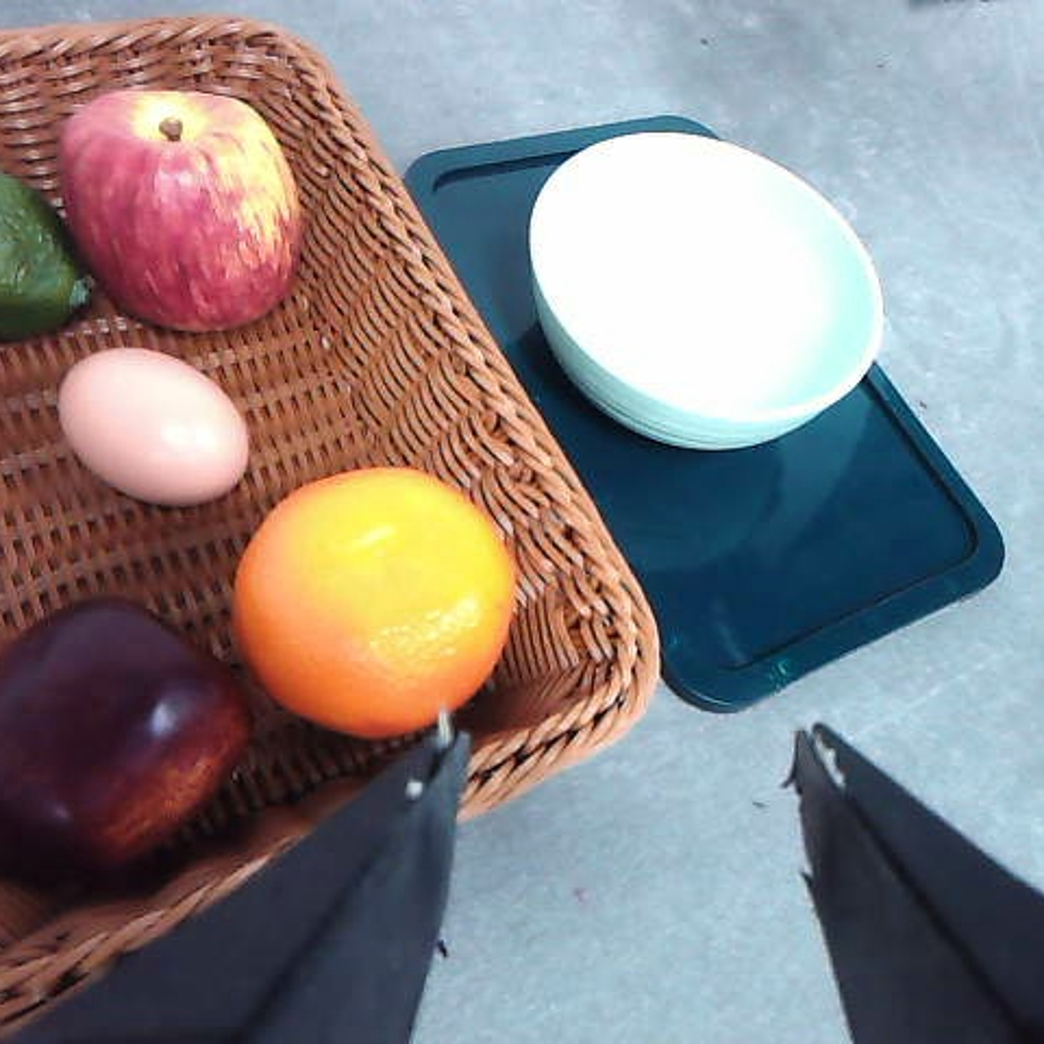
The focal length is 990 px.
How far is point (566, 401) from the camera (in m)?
0.398
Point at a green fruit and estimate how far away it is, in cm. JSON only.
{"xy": [1, 277], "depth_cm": 30.0}
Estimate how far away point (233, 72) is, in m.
0.362
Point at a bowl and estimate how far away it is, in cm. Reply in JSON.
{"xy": [712, 303], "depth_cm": 42.5}
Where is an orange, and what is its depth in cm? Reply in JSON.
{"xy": [375, 599], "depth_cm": 26.0}
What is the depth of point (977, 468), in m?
0.443
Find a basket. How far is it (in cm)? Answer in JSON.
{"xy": [375, 368], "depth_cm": 34.8}
